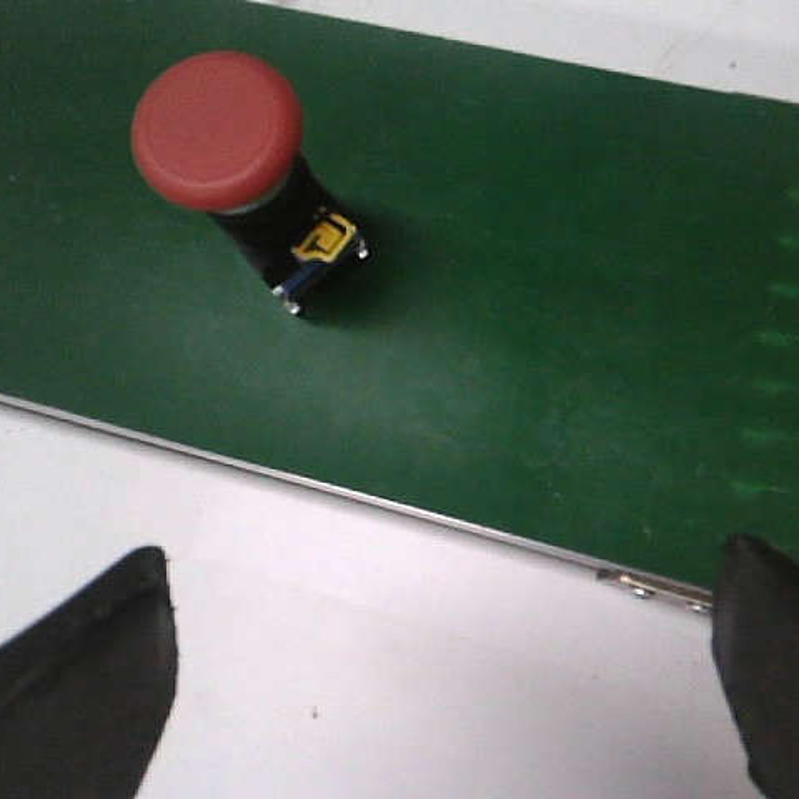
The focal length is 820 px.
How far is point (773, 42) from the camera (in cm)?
32.8
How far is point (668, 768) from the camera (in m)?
0.27
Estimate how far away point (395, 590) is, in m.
0.29
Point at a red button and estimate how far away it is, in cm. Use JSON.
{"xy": [218, 120], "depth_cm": 17.1}
